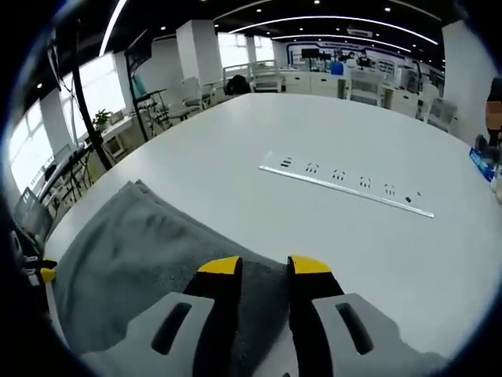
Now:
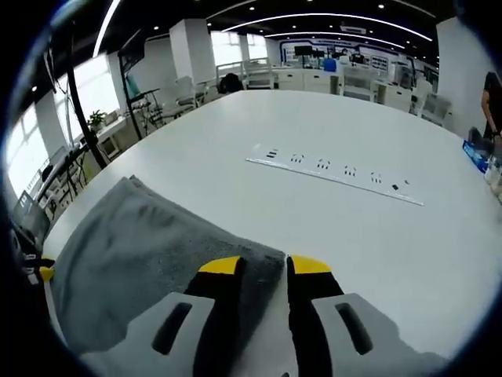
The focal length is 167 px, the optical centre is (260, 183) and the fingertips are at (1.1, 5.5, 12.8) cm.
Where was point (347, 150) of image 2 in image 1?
[355, 157]
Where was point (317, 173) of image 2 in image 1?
[327, 184]
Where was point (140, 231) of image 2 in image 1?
[147, 241]
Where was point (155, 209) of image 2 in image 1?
[164, 219]
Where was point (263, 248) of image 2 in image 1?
[270, 262]
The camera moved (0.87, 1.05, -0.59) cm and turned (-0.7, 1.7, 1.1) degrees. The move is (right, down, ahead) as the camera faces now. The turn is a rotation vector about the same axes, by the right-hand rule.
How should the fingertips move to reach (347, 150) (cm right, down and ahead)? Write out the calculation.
Same point in image 1: (355, 157)
Lens distortion: too large to triangulate
Depth: about 26.3 cm
Right of the camera: about 15.4 cm
Down from the camera: about -5.9 cm
Offset = (right, down, depth) - fingertips = (15.4, -5.9, 26.3) - (1.1, 5.5, 12.8) = (14.3, -11.4, 13.5) cm
Between the fingers? no
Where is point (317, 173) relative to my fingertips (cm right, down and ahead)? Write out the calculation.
Same point in image 1: (327, 184)
Lens distortion: small
With the camera's turn undone = (327, 184) rotated by (0.7, -1.7, -1.1) degrees = (321, 181)
Disparity in y = 181 - 173 = 8 px, too small to triangulate
Depth: about 22.3 cm
Right of the camera: about 7.9 cm
Down from the camera: about -1.3 cm
Offset = (right, down, depth) - fingertips = (7.9, -1.3, 22.3) - (1.1, 5.5, 12.8) = (6.8, -6.8, 9.5) cm
Between the fingers? no
